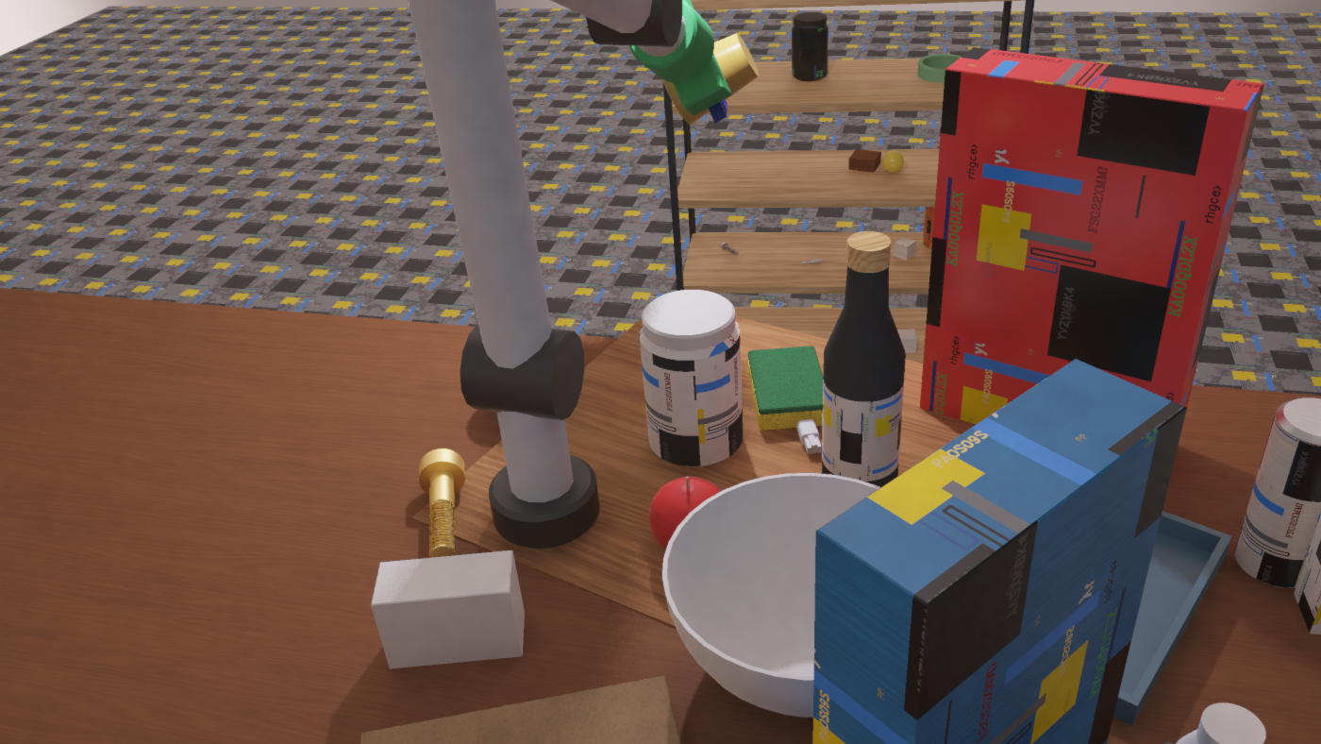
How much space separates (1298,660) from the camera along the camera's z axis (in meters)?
0.741

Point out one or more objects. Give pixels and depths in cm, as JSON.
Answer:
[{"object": "bottle", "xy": [863, 371], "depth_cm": 80.4}, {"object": "plug", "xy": [809, 435], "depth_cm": 95.7}]

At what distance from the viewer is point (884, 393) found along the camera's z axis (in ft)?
2.675

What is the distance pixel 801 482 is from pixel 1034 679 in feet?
0.935

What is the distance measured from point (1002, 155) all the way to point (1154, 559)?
31.9 cm

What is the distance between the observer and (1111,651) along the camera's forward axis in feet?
1.950

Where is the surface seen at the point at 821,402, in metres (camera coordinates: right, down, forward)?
(0.140, 0.027, 0.975)

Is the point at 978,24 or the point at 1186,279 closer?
the point at 1186,279

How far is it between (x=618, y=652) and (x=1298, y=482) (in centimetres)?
47.2

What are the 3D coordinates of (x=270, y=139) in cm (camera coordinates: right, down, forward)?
(-148.3, -88.4, 424.4)

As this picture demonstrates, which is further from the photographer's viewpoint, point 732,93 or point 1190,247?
point 732,93

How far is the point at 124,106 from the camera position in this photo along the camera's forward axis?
4.680 meters

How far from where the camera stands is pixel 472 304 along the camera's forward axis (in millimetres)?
3083

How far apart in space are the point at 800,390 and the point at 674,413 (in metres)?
0.138

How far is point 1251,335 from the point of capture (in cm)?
269.9

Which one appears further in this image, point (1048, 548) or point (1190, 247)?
point (1190, 247)

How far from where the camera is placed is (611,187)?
3.667 meters

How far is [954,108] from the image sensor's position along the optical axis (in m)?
0.838
